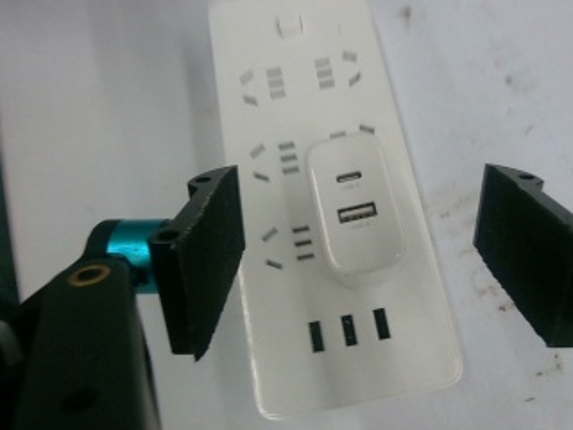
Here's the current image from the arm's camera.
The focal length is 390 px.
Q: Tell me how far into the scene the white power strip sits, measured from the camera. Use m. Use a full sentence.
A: The scene depth at the white power strip is 0.163 m.
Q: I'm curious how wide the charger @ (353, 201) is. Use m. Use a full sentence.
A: The charger @ (353, 201) is approximately 0.035 m in width.
